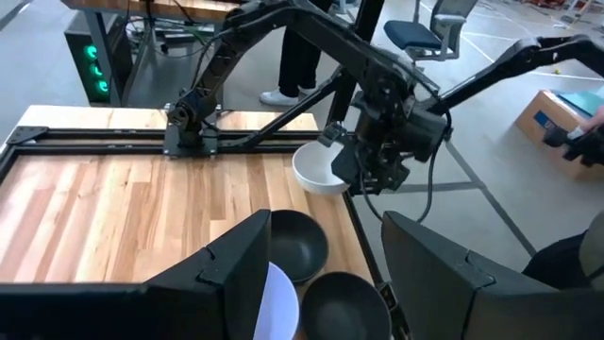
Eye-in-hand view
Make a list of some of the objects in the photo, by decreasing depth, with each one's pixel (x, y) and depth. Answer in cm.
- blue office chair: [440, 42], 301.4 cm
- cardboard box: [545, 110], 288.3 cm
- black computer tower: [77, 36], 186.8 cm
- black bowl: [298, 244], 62.2 cm
- black bowl: [337, 305], 54.2 cm

